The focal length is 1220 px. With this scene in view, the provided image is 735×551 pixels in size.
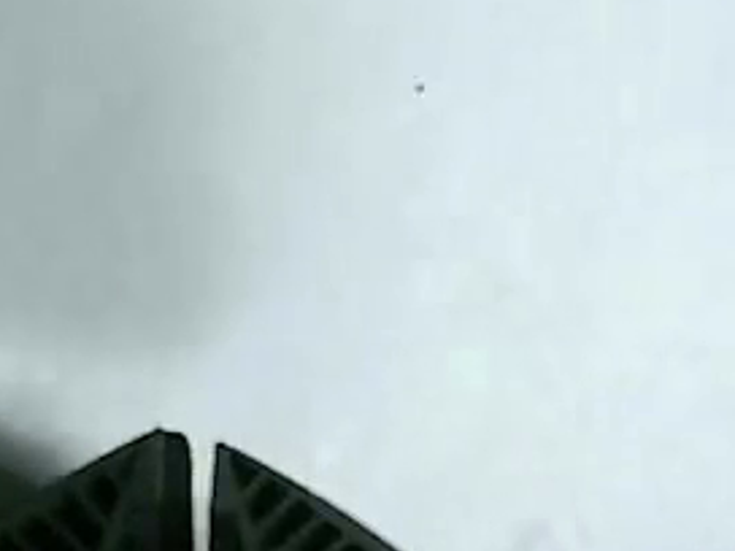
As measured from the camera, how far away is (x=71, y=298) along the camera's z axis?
5.34 inches

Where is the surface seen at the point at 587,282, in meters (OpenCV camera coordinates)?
(0.027, 0.001, 0.153)

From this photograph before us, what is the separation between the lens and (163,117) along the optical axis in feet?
0.445

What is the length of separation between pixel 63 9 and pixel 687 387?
9.0 cm

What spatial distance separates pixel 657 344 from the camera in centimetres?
15.7

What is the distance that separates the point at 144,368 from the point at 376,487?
0.107 ft

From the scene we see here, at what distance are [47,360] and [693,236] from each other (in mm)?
80

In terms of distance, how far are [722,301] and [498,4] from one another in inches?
1.88

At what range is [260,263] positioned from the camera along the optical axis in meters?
0.141

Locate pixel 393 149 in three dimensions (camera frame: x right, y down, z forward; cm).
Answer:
(0.3, -1.5, 14.3)

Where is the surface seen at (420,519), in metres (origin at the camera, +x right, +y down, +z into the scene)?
(0.006, 0.030, 0.151)

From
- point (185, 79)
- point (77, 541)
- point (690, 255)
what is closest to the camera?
point (77, 541)

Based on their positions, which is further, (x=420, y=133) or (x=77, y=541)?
(x=420, y=133)

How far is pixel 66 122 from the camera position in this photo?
13.3 centimetres

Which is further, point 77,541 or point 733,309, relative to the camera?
point 733,309

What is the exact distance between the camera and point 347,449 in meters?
0.147

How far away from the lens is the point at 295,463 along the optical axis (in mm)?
146

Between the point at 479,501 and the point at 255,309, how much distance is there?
3.8 centimetres

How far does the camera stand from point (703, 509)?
0.162 m

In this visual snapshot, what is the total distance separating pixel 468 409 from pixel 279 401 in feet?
0.078

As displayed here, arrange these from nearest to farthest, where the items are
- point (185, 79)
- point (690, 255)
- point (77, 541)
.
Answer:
point (77, 541), point (185, 79), point (690, 255)

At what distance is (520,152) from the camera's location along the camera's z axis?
148 mm

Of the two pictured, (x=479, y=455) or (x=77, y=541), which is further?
(x=479, y=455)
